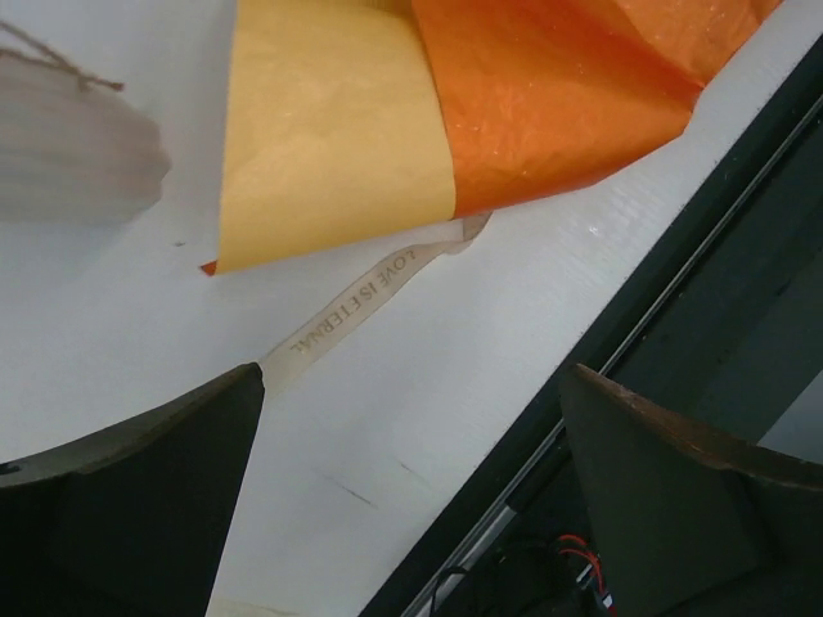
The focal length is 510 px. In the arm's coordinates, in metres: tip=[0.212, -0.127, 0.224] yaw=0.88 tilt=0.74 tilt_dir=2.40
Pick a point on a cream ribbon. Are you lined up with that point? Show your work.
Cream ribbon: at (373, 289)
Going straight down, the gripper lands at: (396, 298)
Gap right in the image ≈ -0.016 m
Gap up in the image ≈ 0.006 m
Image right, in the arm's axes = (cos(yaw), sin(yaw)) = (cos(0.88), sin(0.88)) = (0.637, 0.771)
Image up, in the arm's axes = (-sin(yaw), cos(yaw)) = (-0.771, 0.637)
Move = gap right × image right + gap up × image up = -0.016 × (0.637, 0.771) + 0.006 × (-0.771, 0.637) = (-0.015, -0.009) m
New position = tip + move = (0.212, -0.127) + (-0.015, -0.009) = (0.197, -0.136) m
Distance to move = √((-0.015)² + (-0.009)²) = 0.017 m
Lined up (within 0.02 m)? 0.017 < 0.02, so yes
